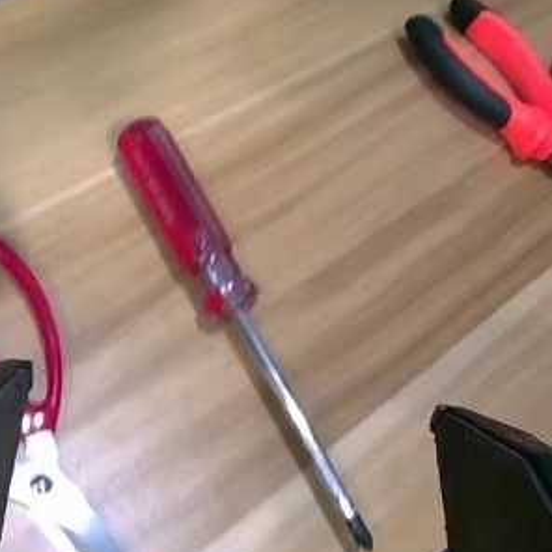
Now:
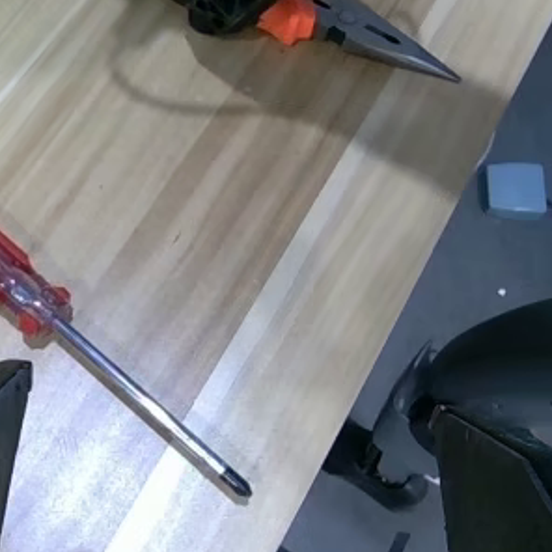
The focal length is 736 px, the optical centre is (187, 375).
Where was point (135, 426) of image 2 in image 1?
[273, 441]
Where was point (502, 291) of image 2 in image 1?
out of view
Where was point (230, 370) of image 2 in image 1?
[379, 427]
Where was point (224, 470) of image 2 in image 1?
[353, 515]
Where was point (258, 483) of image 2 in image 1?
[372, 543]
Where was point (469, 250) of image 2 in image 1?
hidden
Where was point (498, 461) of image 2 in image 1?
on the gripper
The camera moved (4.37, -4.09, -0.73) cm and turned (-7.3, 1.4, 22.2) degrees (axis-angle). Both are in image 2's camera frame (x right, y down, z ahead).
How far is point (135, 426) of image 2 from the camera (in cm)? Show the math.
Match in image 1: (273, 441)
Lens distortion: small
With the camera's turn undone = (273, 441) rotated by (7.3, -1.4, -22.2) degrees = (256, 315)
Shift in x = 256 - 135 = 121 px
Pixels from centre = 256 - 187 = 69 px
Depth = (focal length * move right - pixels from centre * move ahead) / shift = (736 * 4.37 - 69 * (-0.73)) / 121 = (3216.32 - (-50.37)) / 121 = 3266.69 / 121 = 27.0 cm
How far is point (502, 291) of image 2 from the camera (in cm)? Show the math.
Match in image 1: out of view, so can't triangulate
Estimated depth ~ 90.4 cm
